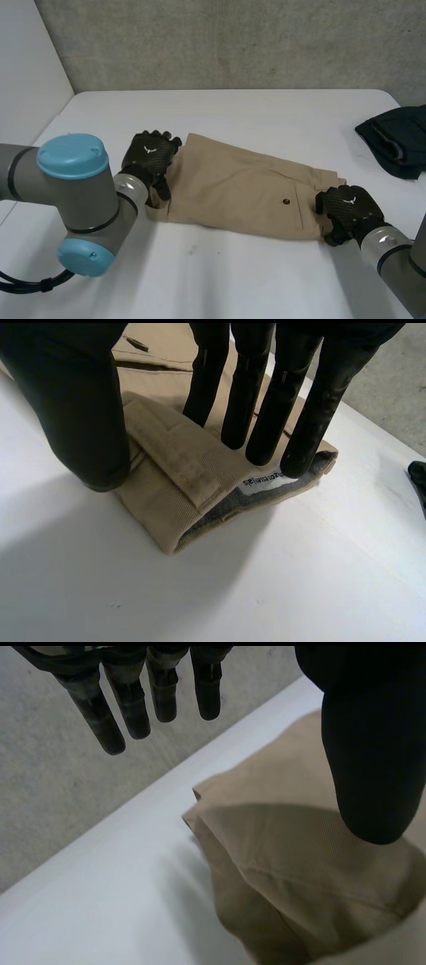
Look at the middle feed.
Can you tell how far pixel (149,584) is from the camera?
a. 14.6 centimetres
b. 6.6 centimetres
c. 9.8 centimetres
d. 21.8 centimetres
c
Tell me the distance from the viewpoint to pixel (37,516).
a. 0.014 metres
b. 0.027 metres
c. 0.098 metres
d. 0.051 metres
c
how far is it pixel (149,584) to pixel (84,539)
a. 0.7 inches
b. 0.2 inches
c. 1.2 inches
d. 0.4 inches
c
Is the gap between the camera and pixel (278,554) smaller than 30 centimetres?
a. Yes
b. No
a
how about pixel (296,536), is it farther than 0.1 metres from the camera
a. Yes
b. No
a
